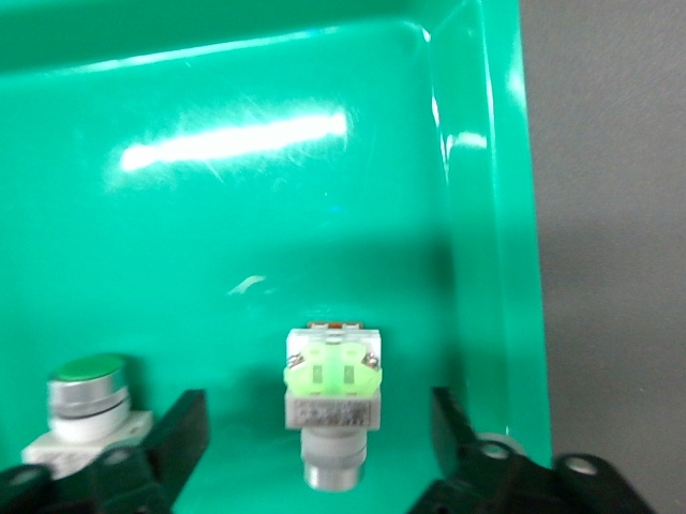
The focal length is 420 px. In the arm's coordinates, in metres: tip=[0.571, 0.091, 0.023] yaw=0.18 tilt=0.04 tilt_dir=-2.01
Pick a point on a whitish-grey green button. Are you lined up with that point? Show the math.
Whitish-grey green button: pixel (333, 398)
Spot straight below the gripper: (320, 418)
Gap right in the picture ≈ 0.007 m
Gap up in the picture ≈ 0.010 m
Picture right, in the arm's axes = (cos(yaw), sin(yaw)) = (cos(0.18), sin(0.18)) = (0.984, 0.179)
Picture up, in the arm's axes = (-sin(yaw), cos(yaw)) = (-0.179, 0.984)
Move = gap right × picture right + gap up × picture up = 0.007 × (0.984, 0.179) + 0.010 × (-0.179, 0.984) = (0.005, 0.011) m
Target = tip + move = (0.571, 0.091) + (0.005, 0.011) = (0.576, 0.102) m
Distance to move = √(0.005² + 0.011²) = 0.012 m
Lined up (within 0.02 m)? 0.012 < 0.02, so yes
